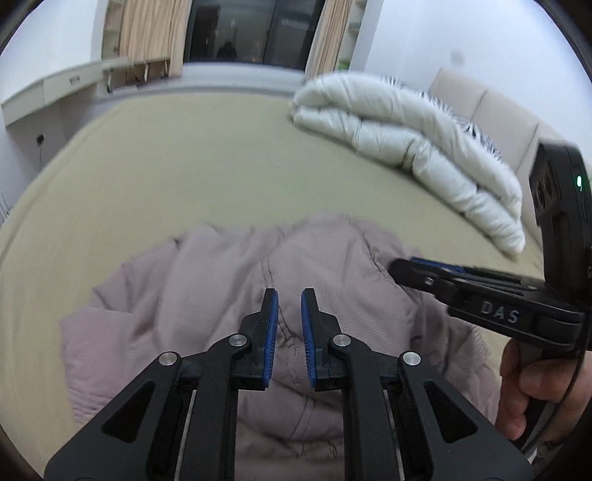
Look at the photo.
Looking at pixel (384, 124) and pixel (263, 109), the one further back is pixel (263, 109).
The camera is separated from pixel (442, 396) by 49 millimeters.
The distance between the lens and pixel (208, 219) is 378 millimeters.
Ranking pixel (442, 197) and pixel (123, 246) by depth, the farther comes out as pixel (442, 197).
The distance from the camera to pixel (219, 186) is 452 millimeters.
